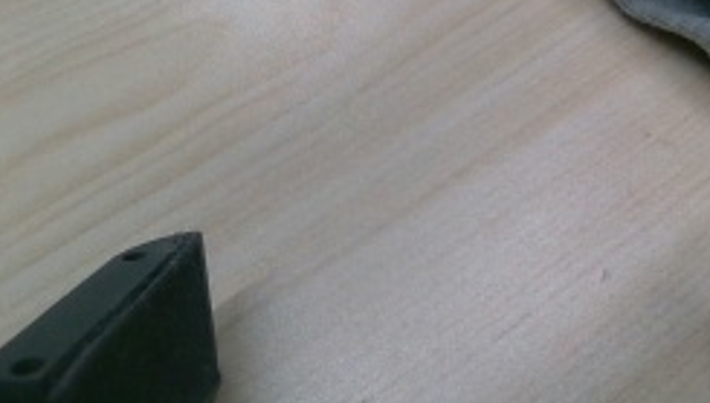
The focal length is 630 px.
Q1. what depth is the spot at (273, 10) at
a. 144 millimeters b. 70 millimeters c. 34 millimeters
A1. a. 144 millimeters

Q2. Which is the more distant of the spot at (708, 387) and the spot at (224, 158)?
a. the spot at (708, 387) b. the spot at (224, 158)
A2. b. the spot at (224, 158)

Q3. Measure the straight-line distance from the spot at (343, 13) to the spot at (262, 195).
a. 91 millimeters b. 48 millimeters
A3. b. 48 millimeters

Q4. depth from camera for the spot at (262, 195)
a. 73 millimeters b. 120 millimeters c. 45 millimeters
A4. b. 120 millimeters

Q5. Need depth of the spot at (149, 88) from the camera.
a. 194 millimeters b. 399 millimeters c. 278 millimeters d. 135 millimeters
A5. d. 135 millimeters

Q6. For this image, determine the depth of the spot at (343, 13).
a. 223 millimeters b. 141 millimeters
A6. b. 141 millimeters

